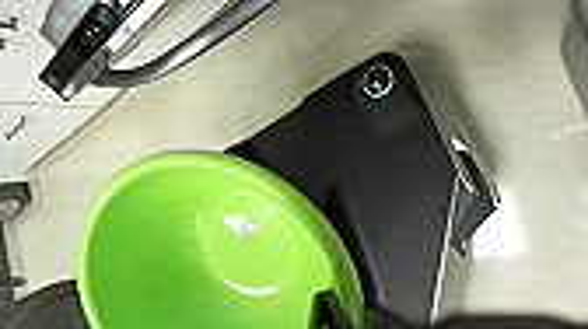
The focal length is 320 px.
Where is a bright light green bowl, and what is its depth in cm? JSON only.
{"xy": [211, 250], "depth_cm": 17.9}
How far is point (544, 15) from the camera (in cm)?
64.1
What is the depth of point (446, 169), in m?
0.478
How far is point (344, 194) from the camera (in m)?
0.569
